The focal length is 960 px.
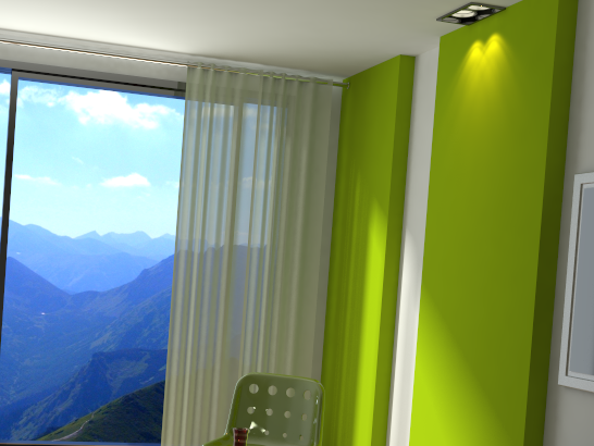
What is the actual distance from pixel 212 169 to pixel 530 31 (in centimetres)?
243

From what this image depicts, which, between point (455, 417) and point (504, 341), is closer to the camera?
point (504, 341)

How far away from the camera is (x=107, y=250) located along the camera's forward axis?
12.3 m

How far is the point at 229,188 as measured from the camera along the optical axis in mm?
6445

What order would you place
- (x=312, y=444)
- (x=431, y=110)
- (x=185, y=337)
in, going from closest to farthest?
(x=312, y=444), (x=431, y=110), (x=185, y=337)

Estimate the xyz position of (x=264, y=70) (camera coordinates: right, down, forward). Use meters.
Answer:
(-0.22, -1.04, 6.69)

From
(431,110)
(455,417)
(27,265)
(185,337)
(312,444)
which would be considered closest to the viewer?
(312,444)

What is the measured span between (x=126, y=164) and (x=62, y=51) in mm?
6253

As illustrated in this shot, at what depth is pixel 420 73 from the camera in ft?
19.7

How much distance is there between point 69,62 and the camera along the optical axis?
6.23 meters

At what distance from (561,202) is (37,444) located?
3.63 meters

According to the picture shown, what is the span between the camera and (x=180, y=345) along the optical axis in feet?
20.6

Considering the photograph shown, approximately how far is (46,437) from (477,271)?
28.2 ft

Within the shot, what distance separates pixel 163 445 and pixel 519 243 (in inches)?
113

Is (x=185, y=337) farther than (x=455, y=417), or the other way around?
(x=185, y=337)

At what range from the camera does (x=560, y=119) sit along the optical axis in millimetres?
4527

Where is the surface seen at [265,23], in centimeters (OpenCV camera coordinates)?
(-18, -111, 548)

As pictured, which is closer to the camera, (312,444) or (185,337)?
(312,444)

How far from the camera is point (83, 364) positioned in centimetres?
1220

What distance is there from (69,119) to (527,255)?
8825mm

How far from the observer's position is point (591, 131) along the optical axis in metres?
4.38

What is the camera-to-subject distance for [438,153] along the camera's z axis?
17.9 ft

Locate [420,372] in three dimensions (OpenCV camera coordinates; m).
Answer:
(0.69, 0.83, 5.40)
